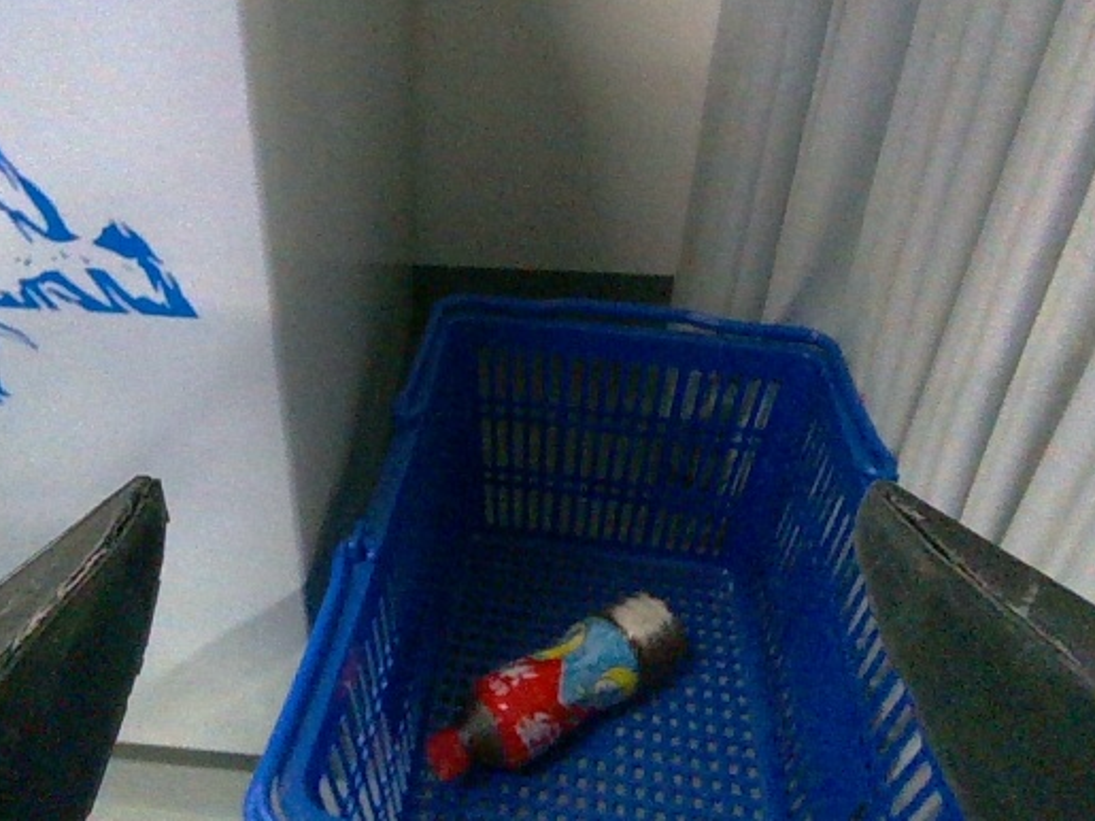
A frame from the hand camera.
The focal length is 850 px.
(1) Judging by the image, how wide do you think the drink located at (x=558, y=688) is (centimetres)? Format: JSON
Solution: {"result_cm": 6.2}
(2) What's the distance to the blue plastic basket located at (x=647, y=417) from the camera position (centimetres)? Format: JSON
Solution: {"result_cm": 71.3}
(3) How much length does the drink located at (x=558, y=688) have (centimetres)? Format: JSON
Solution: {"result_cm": 22.1}
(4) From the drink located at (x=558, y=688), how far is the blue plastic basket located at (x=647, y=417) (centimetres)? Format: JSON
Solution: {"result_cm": 22.8}
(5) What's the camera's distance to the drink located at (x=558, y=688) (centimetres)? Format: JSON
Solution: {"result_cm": 62.2}
